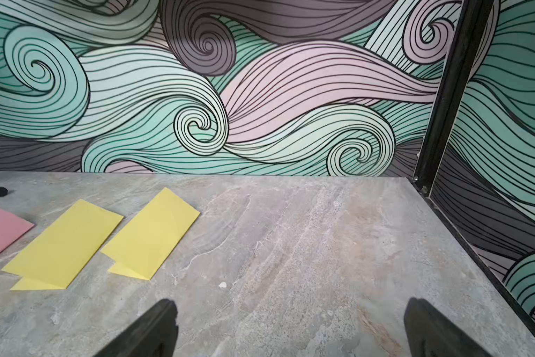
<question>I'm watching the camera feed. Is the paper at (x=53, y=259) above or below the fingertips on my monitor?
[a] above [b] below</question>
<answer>[a] above</answer>
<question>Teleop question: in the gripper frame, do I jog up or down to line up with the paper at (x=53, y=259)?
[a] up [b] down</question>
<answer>[b] down</answer>
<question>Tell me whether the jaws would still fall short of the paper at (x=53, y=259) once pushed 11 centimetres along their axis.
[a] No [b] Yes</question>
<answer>[b] Yes</answer>
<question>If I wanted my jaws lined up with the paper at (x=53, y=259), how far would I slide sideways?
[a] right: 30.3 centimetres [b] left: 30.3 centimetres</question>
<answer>[b] left: 30.3 centimetres</answer>
